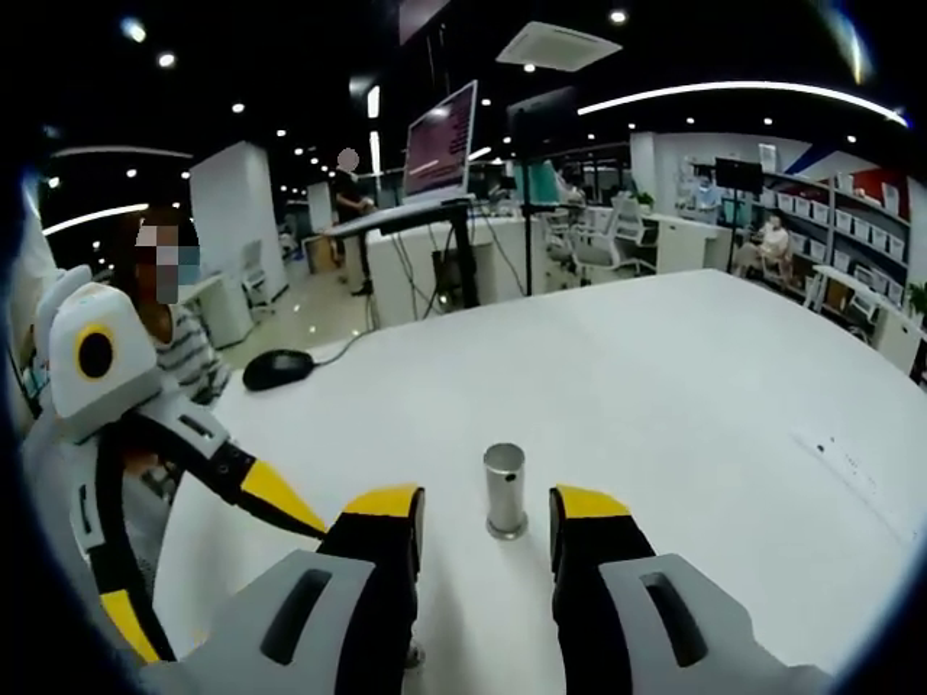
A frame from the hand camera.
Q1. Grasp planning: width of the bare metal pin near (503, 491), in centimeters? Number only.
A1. 1.7

